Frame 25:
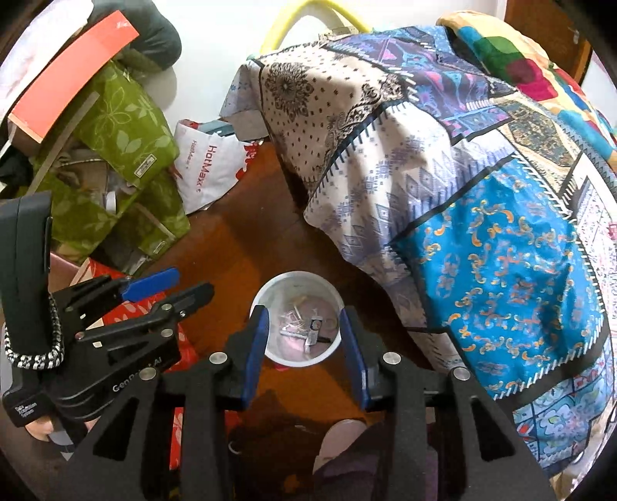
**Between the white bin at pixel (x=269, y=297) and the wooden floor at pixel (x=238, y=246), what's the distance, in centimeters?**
27.5

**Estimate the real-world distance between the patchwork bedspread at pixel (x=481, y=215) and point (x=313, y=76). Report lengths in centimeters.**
22.5

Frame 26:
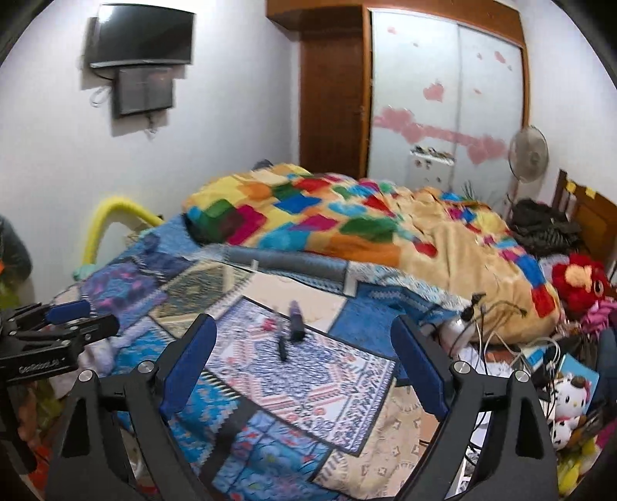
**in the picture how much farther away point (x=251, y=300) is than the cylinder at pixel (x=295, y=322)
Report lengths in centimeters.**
7.3

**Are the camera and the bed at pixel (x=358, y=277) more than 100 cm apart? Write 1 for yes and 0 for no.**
0

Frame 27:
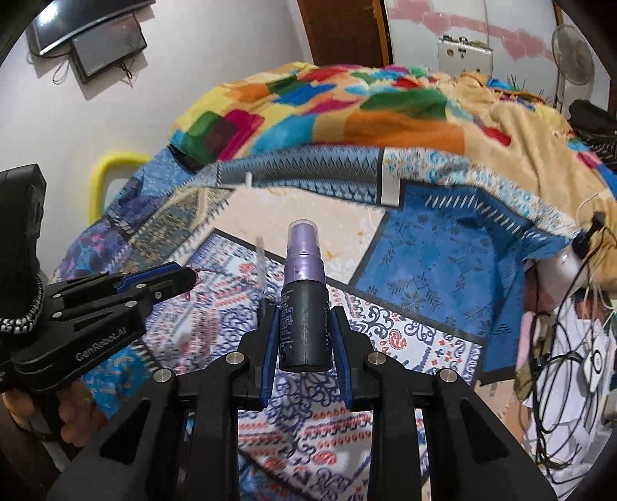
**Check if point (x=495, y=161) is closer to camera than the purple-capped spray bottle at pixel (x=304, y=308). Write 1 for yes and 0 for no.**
0

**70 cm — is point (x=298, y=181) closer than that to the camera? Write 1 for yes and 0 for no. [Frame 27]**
1

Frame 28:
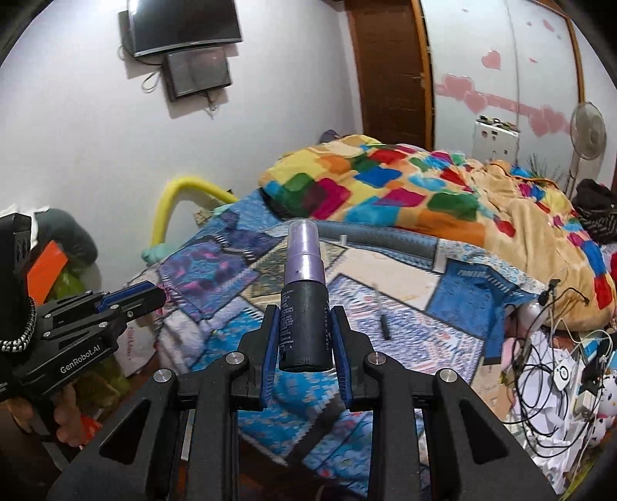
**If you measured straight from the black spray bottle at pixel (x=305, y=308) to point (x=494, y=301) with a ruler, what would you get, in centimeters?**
44.7

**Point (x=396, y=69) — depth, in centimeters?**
180.5

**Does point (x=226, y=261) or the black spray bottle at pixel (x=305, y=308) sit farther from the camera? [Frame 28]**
point (x=226, y=261)

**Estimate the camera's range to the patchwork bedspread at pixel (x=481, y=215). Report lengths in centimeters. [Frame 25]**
17.5

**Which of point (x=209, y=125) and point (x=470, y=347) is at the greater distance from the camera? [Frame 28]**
point (x=209, y=125)

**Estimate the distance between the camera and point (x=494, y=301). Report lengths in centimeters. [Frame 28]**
34.3

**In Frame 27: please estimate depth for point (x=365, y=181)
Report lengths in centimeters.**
30.4

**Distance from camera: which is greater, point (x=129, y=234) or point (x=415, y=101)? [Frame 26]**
point (x=415, y=101)

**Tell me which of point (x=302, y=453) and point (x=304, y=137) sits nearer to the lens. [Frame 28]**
point (x=302, y=453)

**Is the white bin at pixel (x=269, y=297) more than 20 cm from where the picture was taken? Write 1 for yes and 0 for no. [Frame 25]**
1

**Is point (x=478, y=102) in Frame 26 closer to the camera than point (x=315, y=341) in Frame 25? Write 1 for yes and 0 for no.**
0

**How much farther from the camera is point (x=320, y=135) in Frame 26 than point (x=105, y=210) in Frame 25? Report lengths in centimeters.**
213.6

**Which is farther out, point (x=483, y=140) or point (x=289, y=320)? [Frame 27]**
point (x=483, y=140)

